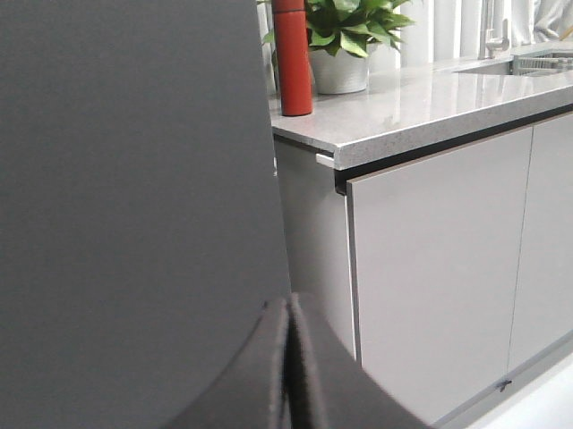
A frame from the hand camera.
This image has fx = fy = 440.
The camera is separated from the surface at (386, 270) by 34.1 inches.
In this image, the depth of the surface at (138, 281) is roughly 22.4 inches.
The z-distance from the camera to the surface at (297, 48) is 35.5 inches.
The distance of the surface at (423, 142) from the surface at (403, 253) is about 8.8 inches.
Of the surface at (218, 286) and the surface at (119, 181), the shallower in depth is the surface at (119, 181).
The distance of the surface at (297, 48) from the surface at (386, 270) is about 19.0 inches.
The 3D distance between the surface at (119, 181) and the surface at (138, 281) comes to 5.3 inches.
